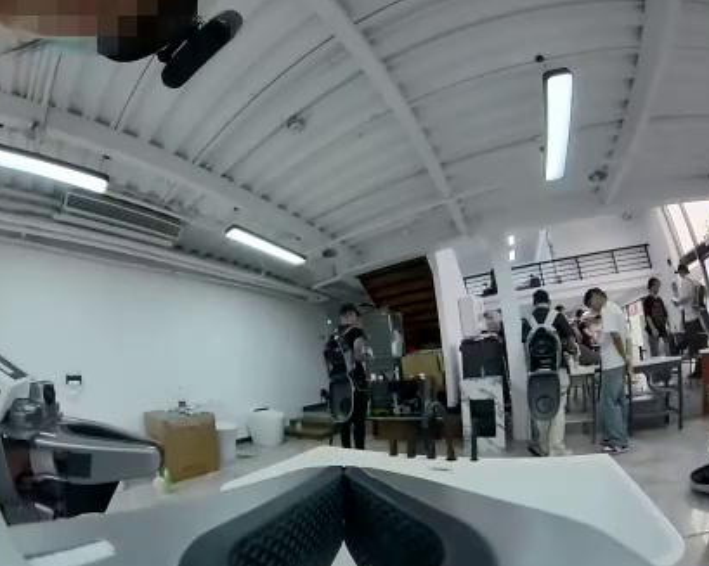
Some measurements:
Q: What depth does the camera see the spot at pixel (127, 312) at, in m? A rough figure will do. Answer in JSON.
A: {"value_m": 2.5}
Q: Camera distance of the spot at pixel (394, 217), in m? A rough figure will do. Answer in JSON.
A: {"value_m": 2.9}
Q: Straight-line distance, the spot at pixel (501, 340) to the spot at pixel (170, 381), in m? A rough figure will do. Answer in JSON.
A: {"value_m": 4.2}
